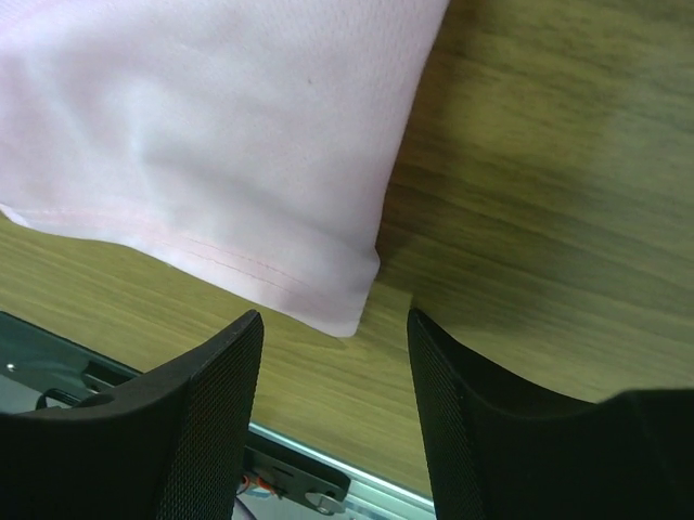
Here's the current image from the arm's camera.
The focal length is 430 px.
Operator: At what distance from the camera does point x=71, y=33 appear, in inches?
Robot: The estimated depth of point x=71, y=33 from the camera is 4.3 inches.
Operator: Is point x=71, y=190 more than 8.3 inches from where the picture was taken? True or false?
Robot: False.
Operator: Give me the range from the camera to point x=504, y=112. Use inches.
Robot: From where the picture was taken, point x=504, y=112 is about 3.7 inches away.
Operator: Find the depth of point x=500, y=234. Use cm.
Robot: The camera sees point x=500, y=234 at a depth of 11.5 centimetres.
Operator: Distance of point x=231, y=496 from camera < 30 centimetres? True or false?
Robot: True.
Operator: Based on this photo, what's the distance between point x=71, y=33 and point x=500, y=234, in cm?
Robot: The 3D distance between point x=71, y=33 and point x=500, y=234 comes to 12.5 centimetres.
